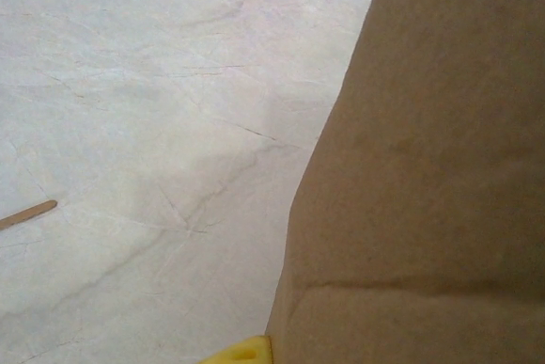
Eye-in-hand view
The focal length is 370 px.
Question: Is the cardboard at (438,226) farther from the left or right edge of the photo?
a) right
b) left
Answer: b)

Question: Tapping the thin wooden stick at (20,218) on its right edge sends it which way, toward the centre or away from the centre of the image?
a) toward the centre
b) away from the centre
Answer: b)

